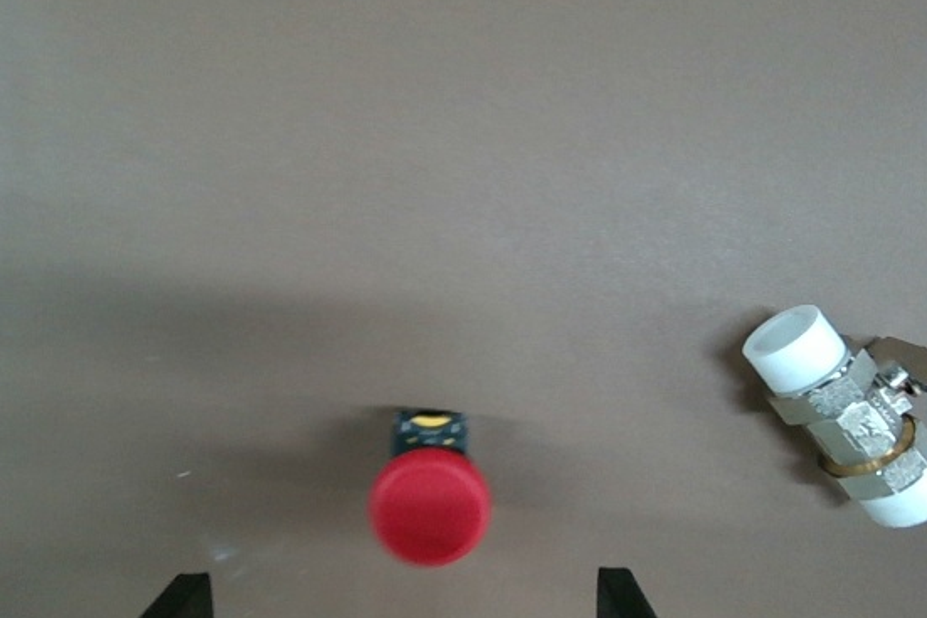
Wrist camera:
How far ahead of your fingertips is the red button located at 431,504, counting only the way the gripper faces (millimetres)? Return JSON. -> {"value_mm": 42}
